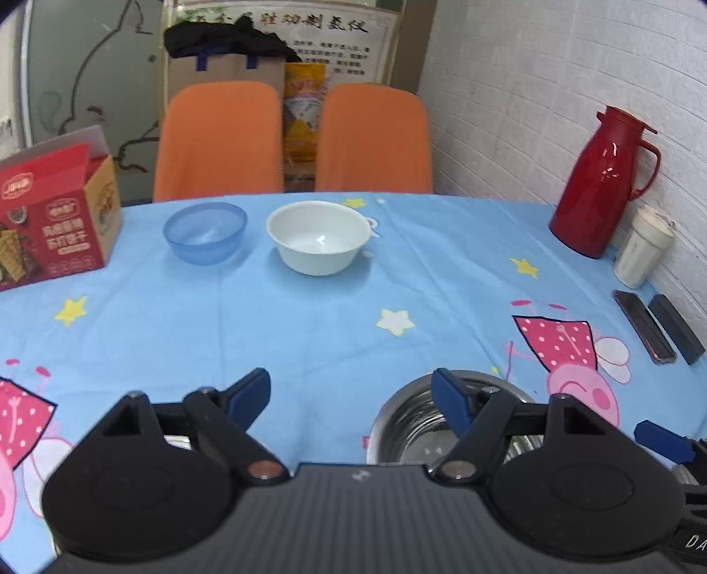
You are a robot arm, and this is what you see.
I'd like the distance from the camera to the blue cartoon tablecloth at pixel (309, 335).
Approx. 298 mm.
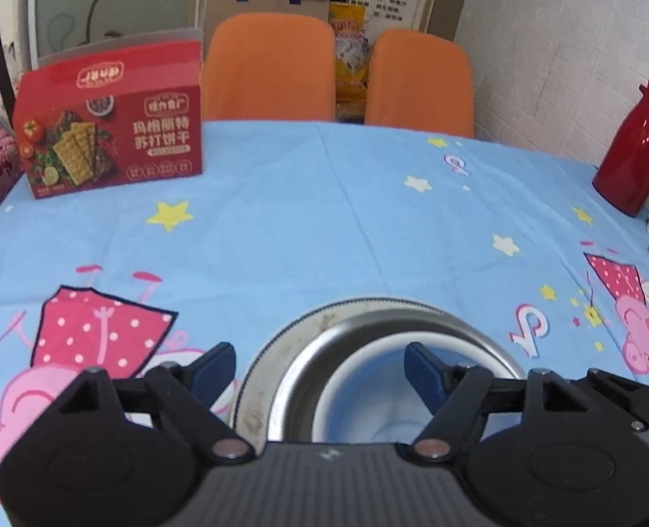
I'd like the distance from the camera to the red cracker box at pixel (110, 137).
Approx. 298 mm.
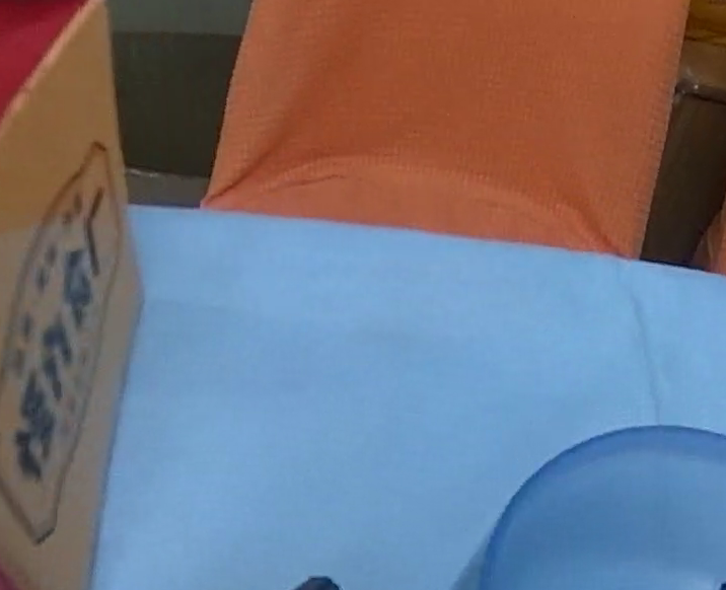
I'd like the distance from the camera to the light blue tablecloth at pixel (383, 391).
Approx. 225 mm.
